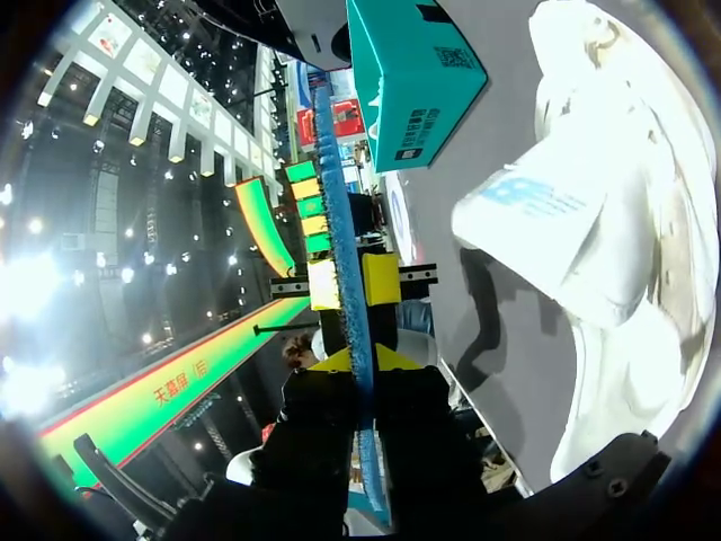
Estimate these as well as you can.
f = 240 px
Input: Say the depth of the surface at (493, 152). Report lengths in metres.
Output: 0.268 metres
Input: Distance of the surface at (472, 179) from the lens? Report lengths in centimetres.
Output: 35.6 centimetres
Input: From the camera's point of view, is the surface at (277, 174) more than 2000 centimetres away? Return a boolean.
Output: False
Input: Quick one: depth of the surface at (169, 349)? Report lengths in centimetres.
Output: 363.2 centimetres
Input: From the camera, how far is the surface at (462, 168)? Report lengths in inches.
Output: 15.0 inches
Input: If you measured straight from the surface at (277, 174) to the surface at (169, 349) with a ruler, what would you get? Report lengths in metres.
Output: 6.533 metres
